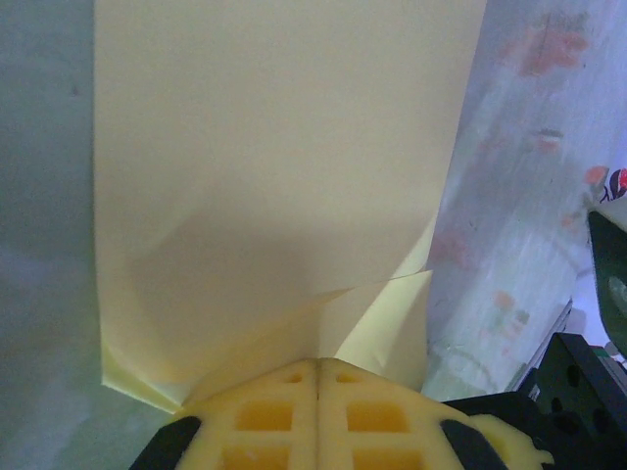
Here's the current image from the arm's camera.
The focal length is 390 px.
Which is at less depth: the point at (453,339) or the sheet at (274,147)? the sheet at (274,147)
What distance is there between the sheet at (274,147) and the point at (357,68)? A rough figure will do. approximately 0.03 meters
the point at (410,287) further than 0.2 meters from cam no
